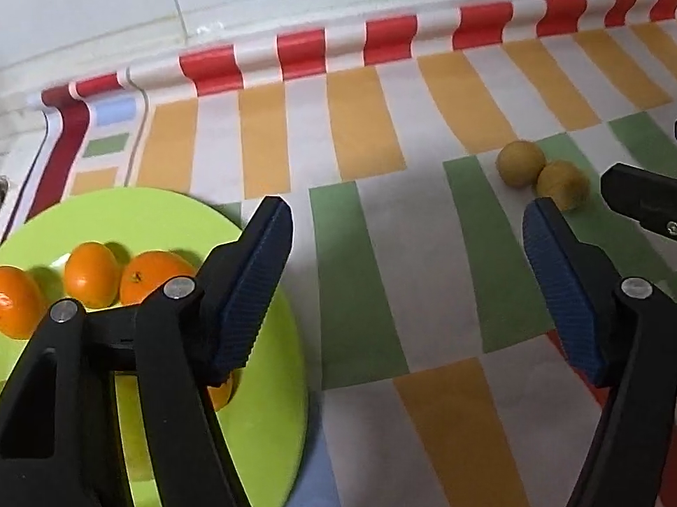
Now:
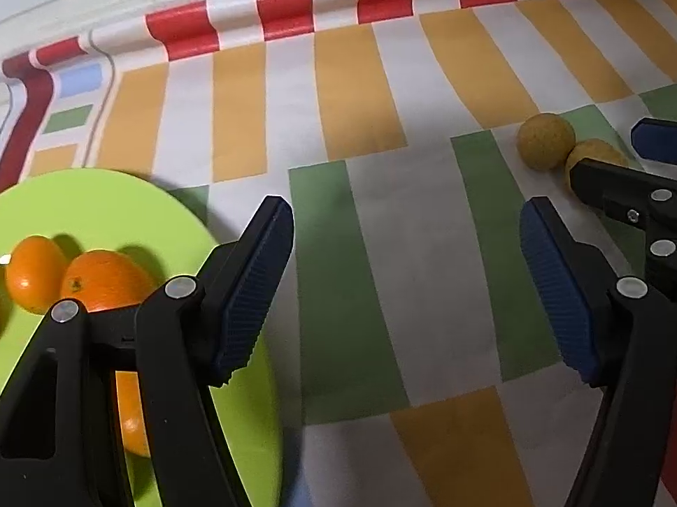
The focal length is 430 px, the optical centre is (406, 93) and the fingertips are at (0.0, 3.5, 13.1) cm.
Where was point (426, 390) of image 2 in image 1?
[421, 360]
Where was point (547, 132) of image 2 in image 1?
[521, 156]
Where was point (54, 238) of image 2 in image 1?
[106, 244]
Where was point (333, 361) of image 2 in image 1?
[348, 336]
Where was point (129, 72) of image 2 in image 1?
[161, 105]
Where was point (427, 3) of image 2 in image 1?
[424, 47]
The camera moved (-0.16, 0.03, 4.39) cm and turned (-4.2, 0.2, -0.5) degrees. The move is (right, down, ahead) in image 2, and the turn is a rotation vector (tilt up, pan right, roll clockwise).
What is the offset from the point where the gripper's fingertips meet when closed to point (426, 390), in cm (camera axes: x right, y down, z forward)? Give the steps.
Match in image 1: (421, 360)
Lens distortion: too large to triangulate
Estimated depth: about 12.0 cm
Right of the camera: about 0.7 cm
Down from the camera: about 10.0 cm
From the fingertips = (right, down, depth) - fingertips = (0.7, 10.0, 12.0) - (0.0, 3.5, 13.1) = (0.7, 6.5, -1.1) cm
Is that point where the fingertips would close? no
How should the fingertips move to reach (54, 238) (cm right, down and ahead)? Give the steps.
Match in image 1: (106, 244)
Lens distortion: too large to triangulate
Estimated depth: about 14.4 cm
Right of the camera: about -16.7 cm
Down from the camera: about 6.9 cm
From the fingertips = (right, down, depth) - fingertips = (-16.7, 6.9, 14.4) - (0.0, 3.5, 13.1) = (-16.7, 3.4, 1.3) cm
Is that point where the fingertips would close? no
